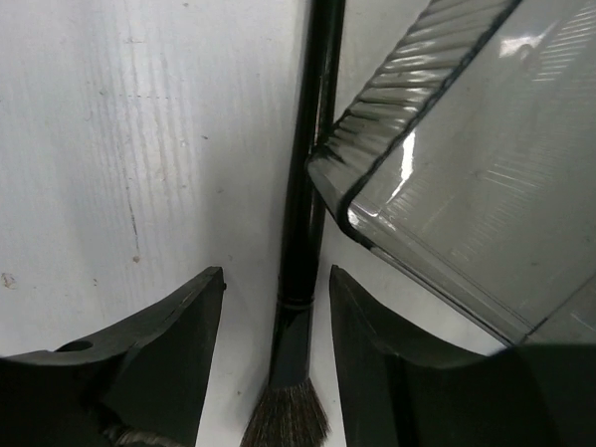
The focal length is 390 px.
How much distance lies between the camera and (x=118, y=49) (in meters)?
0.12

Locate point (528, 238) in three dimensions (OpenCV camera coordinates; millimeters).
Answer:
(93, 6, 157)

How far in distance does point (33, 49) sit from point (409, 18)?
121mm

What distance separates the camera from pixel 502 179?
0.487 ft

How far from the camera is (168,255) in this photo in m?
0.14

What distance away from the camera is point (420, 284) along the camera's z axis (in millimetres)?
156

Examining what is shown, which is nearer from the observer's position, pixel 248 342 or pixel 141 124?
pixel 141 124

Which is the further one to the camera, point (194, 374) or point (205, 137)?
point (205, 137)

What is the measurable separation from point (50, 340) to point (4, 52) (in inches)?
4.12

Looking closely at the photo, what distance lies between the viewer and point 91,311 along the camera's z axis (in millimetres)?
148

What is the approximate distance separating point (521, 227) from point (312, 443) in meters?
0.13

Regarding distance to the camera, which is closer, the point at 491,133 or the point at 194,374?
the point at 194,374

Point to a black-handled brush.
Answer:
(300,238)

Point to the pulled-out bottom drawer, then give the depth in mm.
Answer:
(441, 187), 147 mm

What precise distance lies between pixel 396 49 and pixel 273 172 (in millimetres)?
58

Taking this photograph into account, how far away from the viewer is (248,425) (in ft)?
0.56

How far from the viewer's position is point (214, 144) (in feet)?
0.44

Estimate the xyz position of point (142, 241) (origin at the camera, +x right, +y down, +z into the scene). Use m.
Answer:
(-0.057, 0.007, 0.142)

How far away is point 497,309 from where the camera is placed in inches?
6.51
